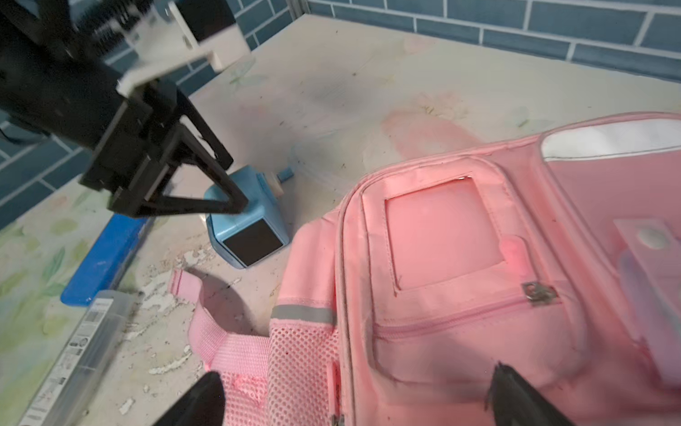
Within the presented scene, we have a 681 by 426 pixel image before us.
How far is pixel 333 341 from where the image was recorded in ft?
0.68

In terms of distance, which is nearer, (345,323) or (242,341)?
(345,323)

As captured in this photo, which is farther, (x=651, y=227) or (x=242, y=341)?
(x=242, y=341)

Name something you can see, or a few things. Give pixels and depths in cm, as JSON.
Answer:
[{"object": "large pale pink fabric backpack", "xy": [522, 301], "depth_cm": 16.5}, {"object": "light blue boxy pencil sharpener", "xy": [246, 227], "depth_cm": 27.8}, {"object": "flat bright blue rectangular case", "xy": [108, 254], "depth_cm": 35.8}, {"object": "printed label", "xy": [70, 362], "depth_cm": 28.5}]

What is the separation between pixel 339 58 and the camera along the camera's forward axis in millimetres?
528

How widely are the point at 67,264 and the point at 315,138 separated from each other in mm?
349

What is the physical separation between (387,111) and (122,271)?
36.9cm

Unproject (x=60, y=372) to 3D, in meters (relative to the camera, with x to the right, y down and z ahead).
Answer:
(-0.249, 0.132, 0.282)

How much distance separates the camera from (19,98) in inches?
7.37

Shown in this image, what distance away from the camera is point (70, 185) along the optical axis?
20.29 inches

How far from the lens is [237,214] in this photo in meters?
0.27

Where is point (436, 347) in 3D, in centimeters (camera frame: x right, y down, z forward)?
(5.3, 6.9, 16.9)

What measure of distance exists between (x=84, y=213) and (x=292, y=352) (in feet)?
1.41

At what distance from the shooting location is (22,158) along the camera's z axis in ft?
1.71

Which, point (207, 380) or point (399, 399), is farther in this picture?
point (399, 399)

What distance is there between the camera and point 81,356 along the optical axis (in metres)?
0.29

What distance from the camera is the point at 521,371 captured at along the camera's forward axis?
14.8 cm

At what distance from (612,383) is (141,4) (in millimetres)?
319
